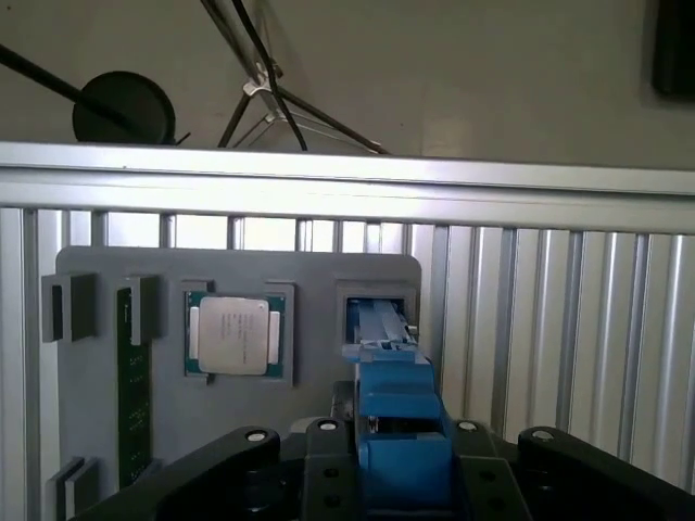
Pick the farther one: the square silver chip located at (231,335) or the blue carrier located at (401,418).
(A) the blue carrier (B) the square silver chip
B
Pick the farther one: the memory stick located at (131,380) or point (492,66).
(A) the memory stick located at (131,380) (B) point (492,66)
B
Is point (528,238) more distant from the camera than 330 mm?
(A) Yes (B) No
B
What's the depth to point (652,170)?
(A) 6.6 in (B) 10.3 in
B
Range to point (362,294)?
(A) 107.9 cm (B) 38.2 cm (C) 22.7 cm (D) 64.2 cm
C
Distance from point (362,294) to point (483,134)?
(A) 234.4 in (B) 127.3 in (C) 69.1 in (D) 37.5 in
D
